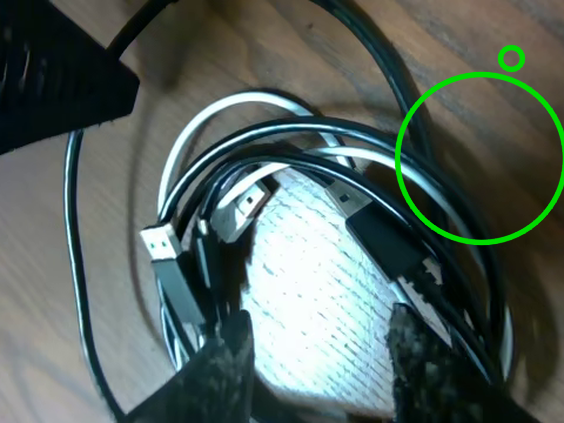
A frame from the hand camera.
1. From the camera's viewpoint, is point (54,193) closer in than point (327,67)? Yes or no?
no
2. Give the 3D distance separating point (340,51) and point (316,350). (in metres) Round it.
about 0.11m
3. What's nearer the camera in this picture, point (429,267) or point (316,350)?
point (429,267)
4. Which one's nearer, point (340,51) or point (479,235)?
point (479,235)
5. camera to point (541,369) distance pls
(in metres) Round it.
about 0.11m
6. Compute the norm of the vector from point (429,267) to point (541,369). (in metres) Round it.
about 0.05m
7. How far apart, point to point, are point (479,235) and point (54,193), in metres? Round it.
about 0.19m
